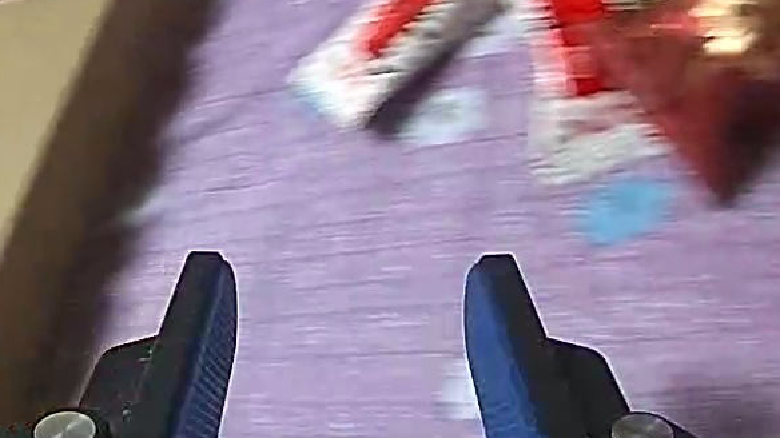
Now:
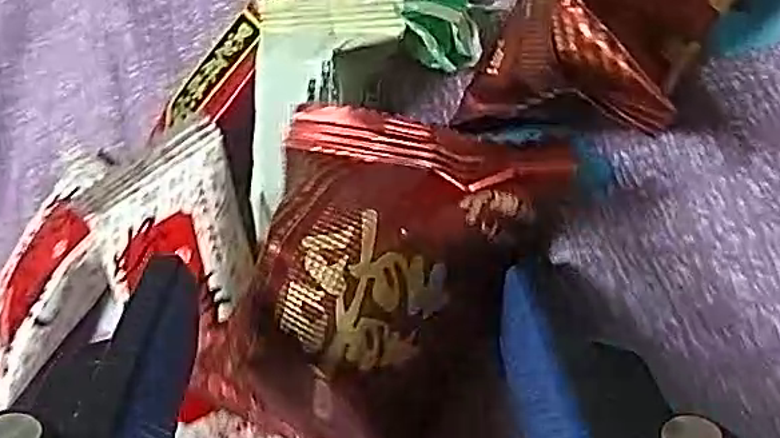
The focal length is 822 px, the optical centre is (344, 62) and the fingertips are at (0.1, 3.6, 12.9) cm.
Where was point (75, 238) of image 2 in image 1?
out of view
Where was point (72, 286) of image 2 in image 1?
[456, 13]
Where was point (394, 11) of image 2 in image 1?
out of view
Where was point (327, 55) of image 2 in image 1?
out of view
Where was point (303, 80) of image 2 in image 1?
out of view
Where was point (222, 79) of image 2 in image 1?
out of view
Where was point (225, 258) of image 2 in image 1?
out of view
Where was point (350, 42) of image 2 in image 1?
out of view
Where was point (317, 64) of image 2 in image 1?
out of view
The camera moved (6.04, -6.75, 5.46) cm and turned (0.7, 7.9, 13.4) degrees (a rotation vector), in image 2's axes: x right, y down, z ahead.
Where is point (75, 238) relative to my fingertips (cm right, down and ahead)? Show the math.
Same point in image 1: out of view, so can't triangulate
Depth by eye ~ 18.6 cm
Right of the camera ~ -6.4 cm
Down from the camera ~ 4.2 cm
From the fingertips = (right, down, depth) - fingertips = (-6.4, 4.2, 18.6) - (0.1, 3.6, 12.9) = (-6.5, 0.6, 5.7) cm
Would the fingertips close on that exact spot? no
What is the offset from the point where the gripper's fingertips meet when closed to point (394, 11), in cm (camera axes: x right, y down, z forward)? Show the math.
Same point in image 1: out of view, so can't triangulate
Depth by eye ~ 15.5 cm
Right of the camera = (x - centre x) * depth / focal length = (394 - 344) * 15.5 / 822 = 0.9 cm
Down from the camera = (y - centre y) * depth / focal length = (11 - 62) * 15.5 / 822 = -1.0 cm
From the fingertips = (right, down, depth) - fingertips = (0.9, -1.0, 15.5) - (0.1, 3.6, 12.9) = (0.8, -4.6, 2.6) cm
Would the fingertips close on that exact spot? no
